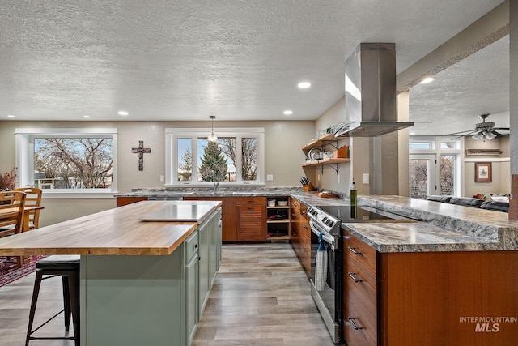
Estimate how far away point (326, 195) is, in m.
3.775
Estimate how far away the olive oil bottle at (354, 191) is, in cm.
237.1
